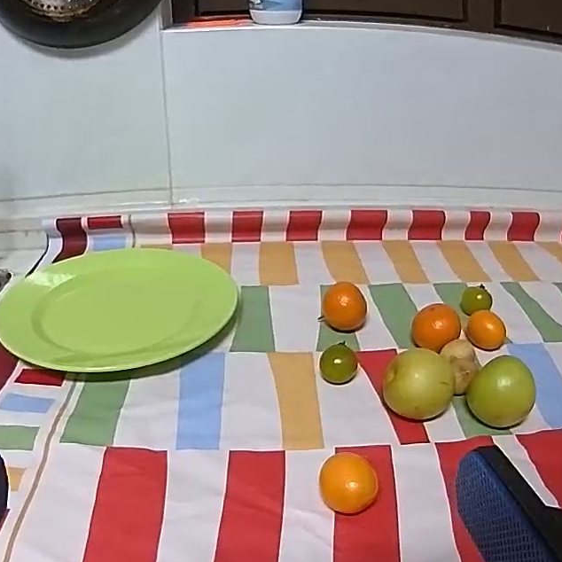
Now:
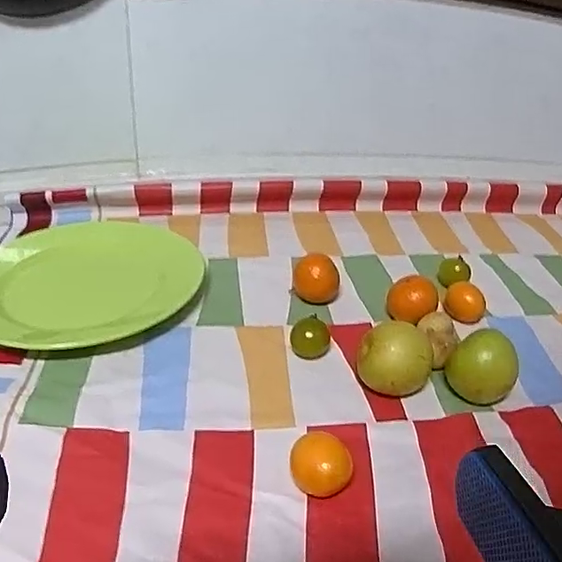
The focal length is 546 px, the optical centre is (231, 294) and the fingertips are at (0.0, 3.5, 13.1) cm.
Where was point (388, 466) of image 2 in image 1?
[411, 486]
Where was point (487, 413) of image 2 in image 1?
[506, 436]
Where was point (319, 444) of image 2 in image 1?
[347, 464]
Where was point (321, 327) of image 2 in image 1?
[349, 354]
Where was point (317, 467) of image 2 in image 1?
[345, 486]
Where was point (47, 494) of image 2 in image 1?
[88, 508]
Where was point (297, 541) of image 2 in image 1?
[325, 554]
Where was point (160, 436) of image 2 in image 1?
[196, 455]
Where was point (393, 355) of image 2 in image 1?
[417, 381]
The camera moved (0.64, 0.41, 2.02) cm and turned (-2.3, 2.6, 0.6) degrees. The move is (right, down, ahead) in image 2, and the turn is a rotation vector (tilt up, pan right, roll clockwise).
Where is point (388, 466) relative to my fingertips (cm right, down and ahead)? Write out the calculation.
Match in image 1: (411, 486)
Lens distortion: too large to triangulate
Depth ≈ 29.4 cm
Right of the camera ≈ 9.1 cm
Down from the camera ≈ 9.9 cm
Offset = (right, down, depth) - fingertips = (9.1, 9.9, 29.4) - (0.0, 3.5, 13.1) = (9.1, 6.4, 16.3) cm
Between the fingers? no
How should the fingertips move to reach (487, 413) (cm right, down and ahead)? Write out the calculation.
Match in image 1: (506, 436)
Lens distortion: too large to triangulate
Depth ≈ 32.5 cm
Right of the camera ≈ 16.9 cm
Down from the camera ≈ 7.9 cm
Offset = (right, down, depth) - fingertips = (16.9, 7.9, 32.5) - (0.0, 3.5, 13.1) = (16.9, 4.4, 19.4) cm
Between the fingers? no
